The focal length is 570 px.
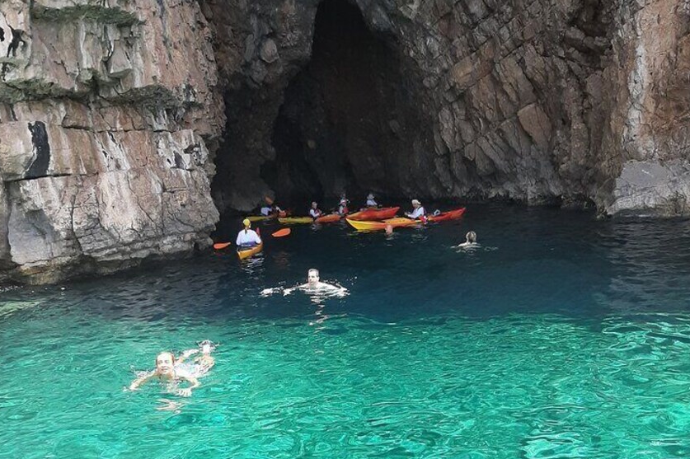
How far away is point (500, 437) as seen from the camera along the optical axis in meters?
7.20

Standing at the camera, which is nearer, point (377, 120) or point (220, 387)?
point (220, 387)

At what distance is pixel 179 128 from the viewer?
23490 millimetres

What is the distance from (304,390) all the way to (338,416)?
114 cm

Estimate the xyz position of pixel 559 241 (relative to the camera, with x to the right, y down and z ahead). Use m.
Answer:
(7.09, 0.41, 18.73)

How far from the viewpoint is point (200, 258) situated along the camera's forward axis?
22.4 metres

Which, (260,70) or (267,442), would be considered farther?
(260,70)

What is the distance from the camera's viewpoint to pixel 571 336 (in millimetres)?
10232

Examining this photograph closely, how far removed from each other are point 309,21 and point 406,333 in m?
23.8

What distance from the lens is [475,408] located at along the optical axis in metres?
8.03

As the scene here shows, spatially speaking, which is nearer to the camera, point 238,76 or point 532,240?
point 532,240

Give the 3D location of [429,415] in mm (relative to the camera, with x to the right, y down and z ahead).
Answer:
(1188, 2607, 7924)

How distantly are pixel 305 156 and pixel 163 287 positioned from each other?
30.1 meters

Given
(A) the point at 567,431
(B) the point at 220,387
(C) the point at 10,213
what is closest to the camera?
(A) the point at 567,431

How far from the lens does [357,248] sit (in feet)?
71.5

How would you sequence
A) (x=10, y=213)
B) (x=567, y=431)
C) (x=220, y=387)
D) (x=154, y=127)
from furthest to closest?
(x=154, y=127) > (x=10, y=213) > (x=220, y=387) > (x=567, y=431)

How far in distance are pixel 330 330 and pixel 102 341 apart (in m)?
5.08

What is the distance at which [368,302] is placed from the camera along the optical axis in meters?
14.0

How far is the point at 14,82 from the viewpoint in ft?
56.7

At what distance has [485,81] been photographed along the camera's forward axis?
90.5ft

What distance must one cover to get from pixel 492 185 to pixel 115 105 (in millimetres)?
18894

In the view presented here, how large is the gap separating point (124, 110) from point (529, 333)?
671 inches

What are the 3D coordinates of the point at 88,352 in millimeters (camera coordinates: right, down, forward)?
(-5364, 2570, 11836)
